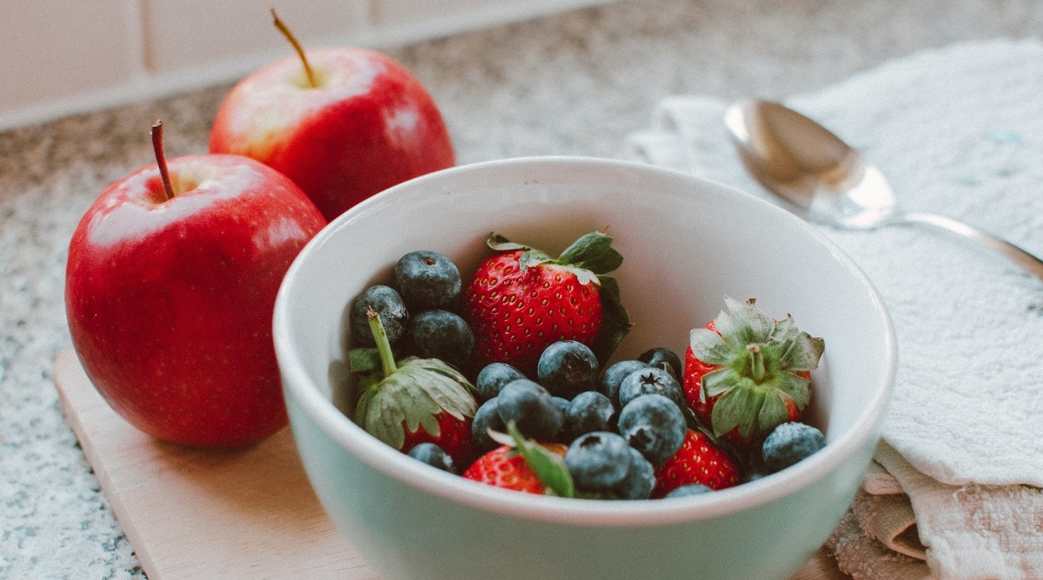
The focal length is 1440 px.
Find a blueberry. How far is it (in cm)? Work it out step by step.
Position in the image: (653, 427)
Opposite edges: (631, 401), (674, 453)
Span in the image = √((674 - 631)² + (453 - 401)²) = 67 px
Actual span ≈ 1.5 cm
Distance from the camera = focal length × actual span / span in the image = 1440 × 1.5 / 67 = 32.2 cm
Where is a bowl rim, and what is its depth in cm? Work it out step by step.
Position in the image: (548, 502)
Opposite edges: (281, 369), (881, 418)
Span in the image = √((881 - 281)² + (418 - 369)²) = 602 px
Actual span ≈ 12.3 cm
Distance from the camera = focal length × actual span / span in the image = 1440 × 12.3 / 602 = 29.4 cm
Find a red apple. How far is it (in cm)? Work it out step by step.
Position in the image: (187, 296)
Opposite edges: (172, 442), (202, 156)
Span in the image = √((202 - 172)² + (442 - 156)²) = 288 px
Actual span ≈ 7.6 cm
Distance from the camera = focal length × actual span / span in the image = 1440 × 7.6 / 288 = 38.0 cm
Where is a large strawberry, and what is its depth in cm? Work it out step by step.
Position in the image: (544, 301)
Opposite edges: (468, 317), (617, 286)
Span in the image = √((617 - 468)² + (317 - 286)²) = 152 px
Actual span ≈ 4.0 cm
Distance from the camera = focal length × actual span / span in the image = 1440 × 4.0 / 152 = 37.9 cm
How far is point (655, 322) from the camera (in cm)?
39.9
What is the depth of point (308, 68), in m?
0.45
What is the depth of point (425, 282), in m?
0.36
